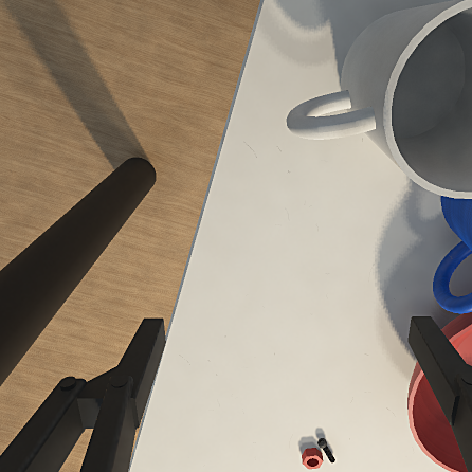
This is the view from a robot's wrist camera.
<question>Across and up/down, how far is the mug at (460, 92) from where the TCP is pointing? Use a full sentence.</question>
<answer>In the plane normal to the approach direction, the tool must move to align with the mug at (460, 92) by 111mm to the right and 74mm up.</answer>
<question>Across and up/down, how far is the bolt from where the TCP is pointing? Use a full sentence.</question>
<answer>In the plane normal to the approach direction, the tool must move to align with the bolt by 44mm to the right and 219mm down.</answer>
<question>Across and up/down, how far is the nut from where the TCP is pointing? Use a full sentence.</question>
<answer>In the plane normal to the approach direction, the tool must move to align with the nut by 36mm to the right and 243mm down.</answer>
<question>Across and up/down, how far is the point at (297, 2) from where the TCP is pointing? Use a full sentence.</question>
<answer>In the plane normal to the approach direction, the tool must move to align with the point at (297, 2) by 12mm to the right and 123mm up.</answer>
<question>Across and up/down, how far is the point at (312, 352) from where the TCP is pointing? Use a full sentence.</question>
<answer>In the plane normal to the approach direction, the tool must move to align with the point at (312, 352) by 31mm to the right and 126mm down.</answer>
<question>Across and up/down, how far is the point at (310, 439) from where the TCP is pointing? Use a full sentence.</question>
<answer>In the plane normal to the approach direction, the tool must move to align with the point at (310, 439) by 33mm to the right and 220mm down.</answer>
